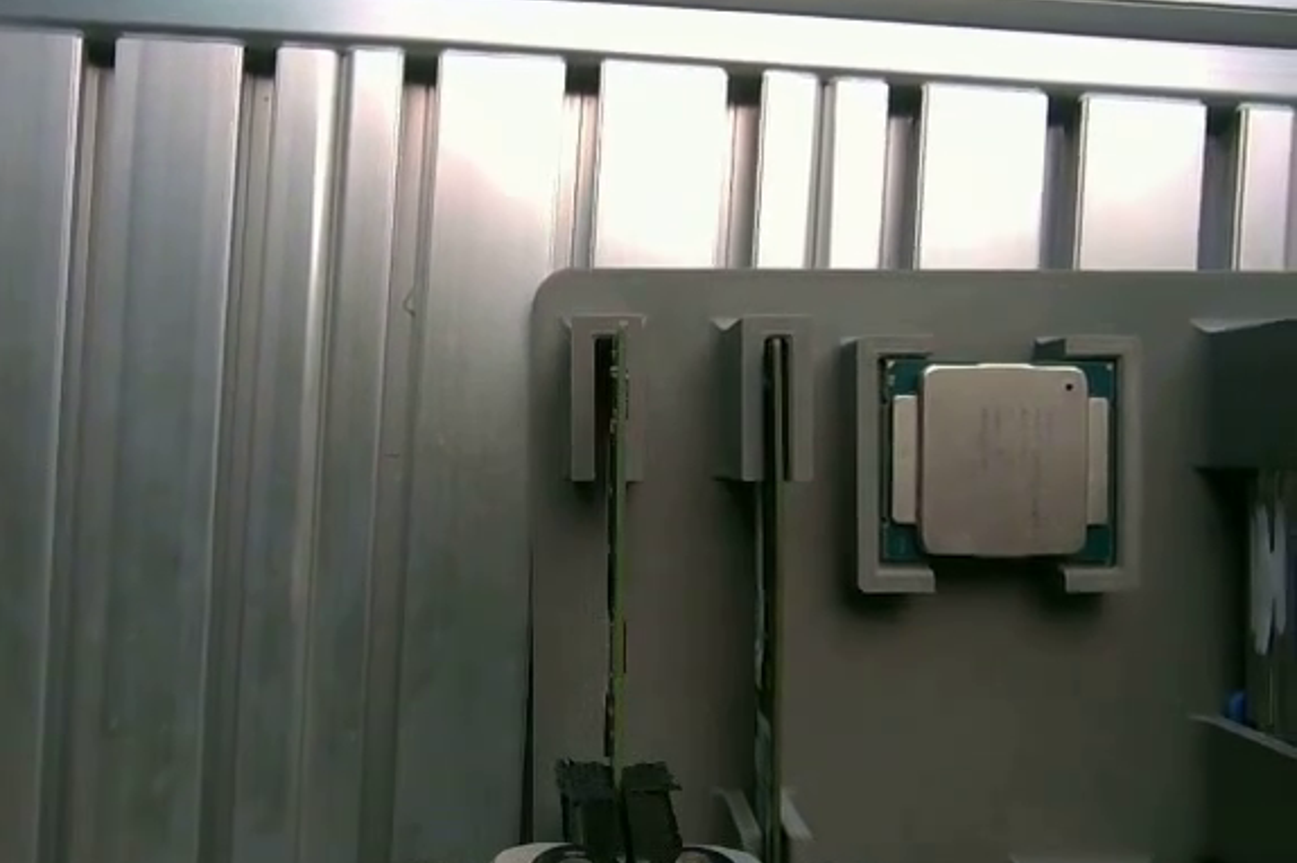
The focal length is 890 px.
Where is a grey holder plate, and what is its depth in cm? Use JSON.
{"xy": [977, 721], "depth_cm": 21.0}
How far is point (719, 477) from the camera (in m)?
0.208
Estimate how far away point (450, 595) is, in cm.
21.6
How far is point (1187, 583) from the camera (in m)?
0.211
